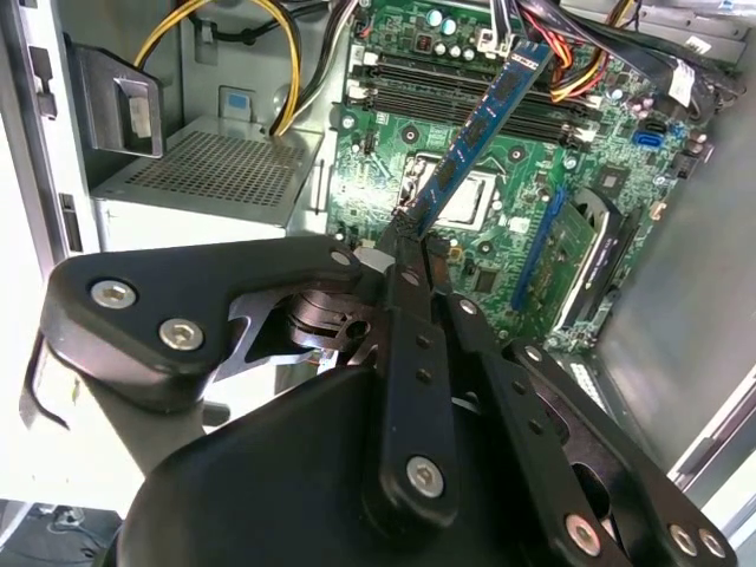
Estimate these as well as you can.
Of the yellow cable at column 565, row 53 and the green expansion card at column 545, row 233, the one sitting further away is the green expansion card.
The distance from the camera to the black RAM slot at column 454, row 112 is 30.6 centimetres.
